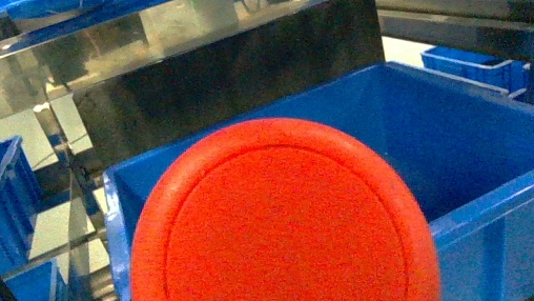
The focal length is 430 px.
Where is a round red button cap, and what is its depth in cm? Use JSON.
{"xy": [285, 243], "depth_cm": 6.6}
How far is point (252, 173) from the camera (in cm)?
6.6
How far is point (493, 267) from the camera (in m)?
0.390
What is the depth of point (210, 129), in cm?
62.5
